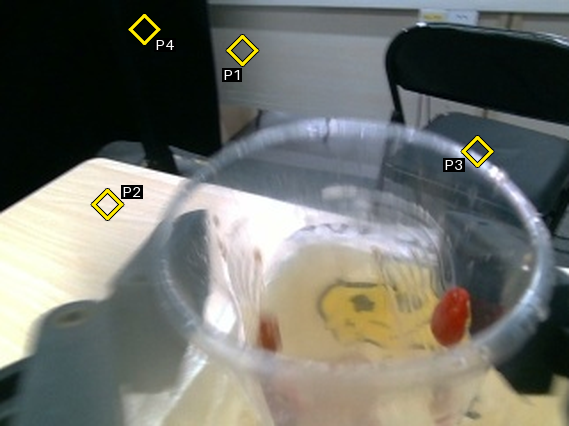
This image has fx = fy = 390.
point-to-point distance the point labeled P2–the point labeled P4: 750 mm
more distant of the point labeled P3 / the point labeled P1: the point labeled P1
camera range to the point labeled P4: 1068 mm
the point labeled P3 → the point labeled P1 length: 1118 mm
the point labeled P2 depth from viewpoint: 526 mm
